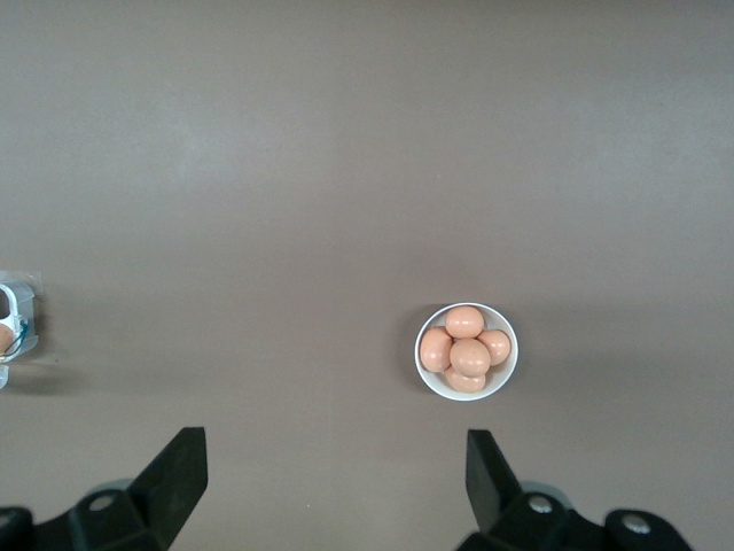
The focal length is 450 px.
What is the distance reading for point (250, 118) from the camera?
1.713 ft

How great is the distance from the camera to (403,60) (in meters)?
0.506

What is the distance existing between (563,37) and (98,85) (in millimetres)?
544

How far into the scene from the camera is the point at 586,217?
1.732 feet

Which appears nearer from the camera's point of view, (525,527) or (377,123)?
(525,527)

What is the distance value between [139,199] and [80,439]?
1.113ft

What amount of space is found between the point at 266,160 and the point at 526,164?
1.012 ft

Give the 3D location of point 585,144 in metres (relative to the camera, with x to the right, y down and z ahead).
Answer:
(0.252, -0.155, 0.514)

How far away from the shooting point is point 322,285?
55.3 centimetres

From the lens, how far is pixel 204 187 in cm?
53.8

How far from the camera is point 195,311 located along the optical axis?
1.850ft

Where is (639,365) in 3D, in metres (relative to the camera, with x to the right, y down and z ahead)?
(0.340, 0.111, 0.555)

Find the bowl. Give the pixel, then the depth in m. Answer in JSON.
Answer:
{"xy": [505, 380], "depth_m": 0.516}

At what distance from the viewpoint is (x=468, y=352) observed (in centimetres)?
48.2

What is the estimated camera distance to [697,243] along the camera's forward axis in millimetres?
529

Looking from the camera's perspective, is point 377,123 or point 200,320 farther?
point 200,320

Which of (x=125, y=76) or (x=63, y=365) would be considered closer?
(x=125, y=76)

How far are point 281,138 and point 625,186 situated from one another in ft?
1.348
